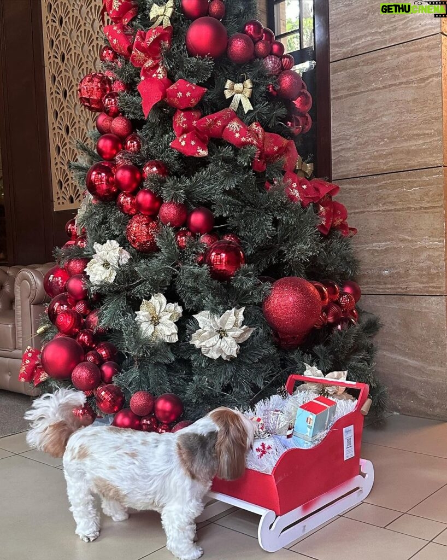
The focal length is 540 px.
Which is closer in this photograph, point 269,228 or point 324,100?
point 269,228

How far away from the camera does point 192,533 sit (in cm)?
140

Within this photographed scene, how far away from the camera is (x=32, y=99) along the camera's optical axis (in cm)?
450

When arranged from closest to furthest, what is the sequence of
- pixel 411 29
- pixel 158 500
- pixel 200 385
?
pixel 158 500
pixel 200 385
pixel 411 29

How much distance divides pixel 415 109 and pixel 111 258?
158cm

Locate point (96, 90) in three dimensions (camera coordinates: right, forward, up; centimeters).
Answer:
(-48, 206, 72)

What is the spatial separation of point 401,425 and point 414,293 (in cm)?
61

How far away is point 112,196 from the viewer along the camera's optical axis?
1941mm

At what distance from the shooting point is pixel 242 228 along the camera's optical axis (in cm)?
180

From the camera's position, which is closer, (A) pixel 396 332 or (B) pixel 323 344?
(B) pixel 323 344

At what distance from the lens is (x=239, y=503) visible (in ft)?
4.81

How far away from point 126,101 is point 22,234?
10.4 feet

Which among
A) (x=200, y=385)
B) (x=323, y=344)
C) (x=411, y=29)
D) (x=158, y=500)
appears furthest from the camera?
(x=411, y=29)

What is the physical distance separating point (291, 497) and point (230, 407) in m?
0.36

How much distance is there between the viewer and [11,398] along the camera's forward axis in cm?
333

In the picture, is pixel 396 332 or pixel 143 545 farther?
pixel 396 332

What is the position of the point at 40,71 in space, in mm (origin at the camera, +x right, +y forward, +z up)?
(-1490, 4406, 1690)

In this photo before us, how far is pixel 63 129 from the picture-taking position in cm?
425

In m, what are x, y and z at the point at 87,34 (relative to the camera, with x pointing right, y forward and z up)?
(-0.98, 3.90, 1.77)

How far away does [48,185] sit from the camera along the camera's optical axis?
14.6 ft

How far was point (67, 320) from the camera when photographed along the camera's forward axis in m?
1.91

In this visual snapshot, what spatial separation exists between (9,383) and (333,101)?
2.48m

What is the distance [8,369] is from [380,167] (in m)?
2.45
